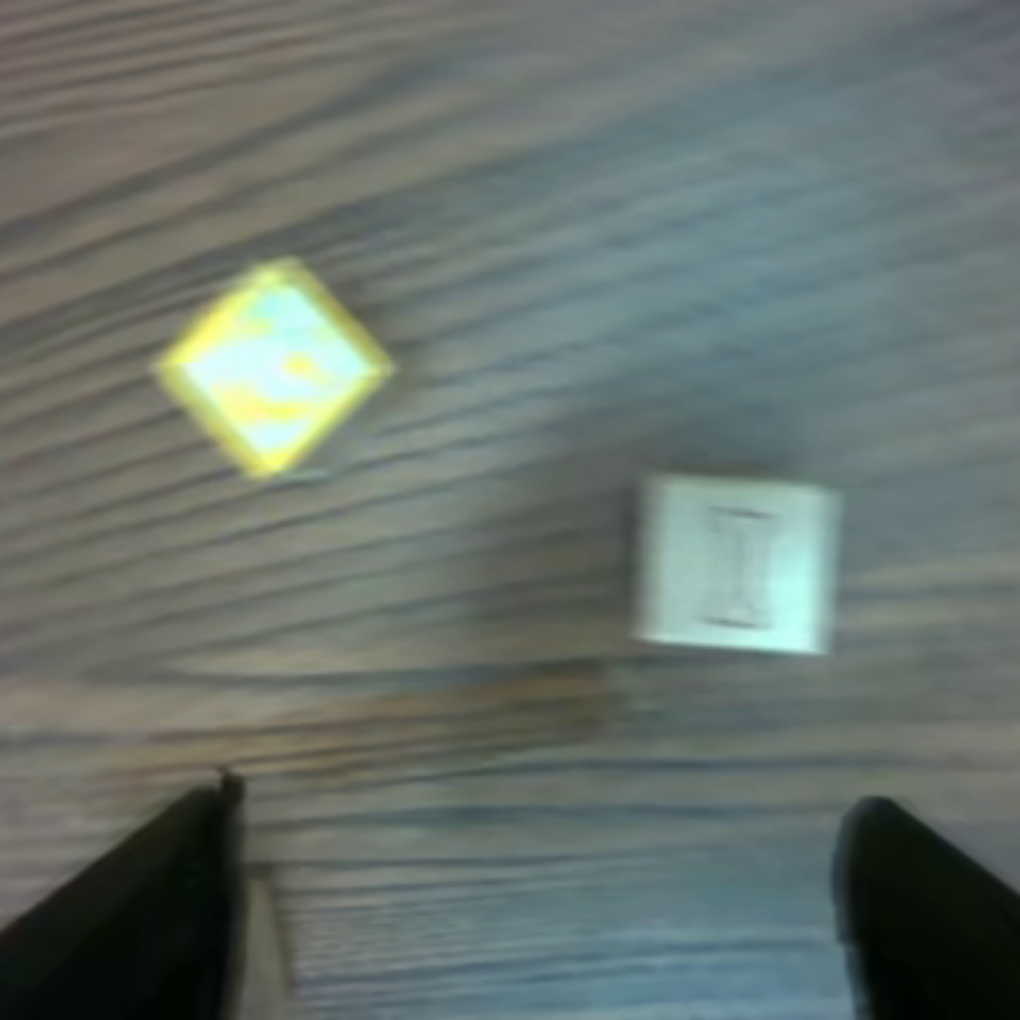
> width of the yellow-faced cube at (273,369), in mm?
Looks like 33 millimeters.
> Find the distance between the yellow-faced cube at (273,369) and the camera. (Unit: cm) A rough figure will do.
About 16 centimeters from the camera.
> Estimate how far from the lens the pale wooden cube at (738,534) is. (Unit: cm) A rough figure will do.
The depth is 16 centimeters.
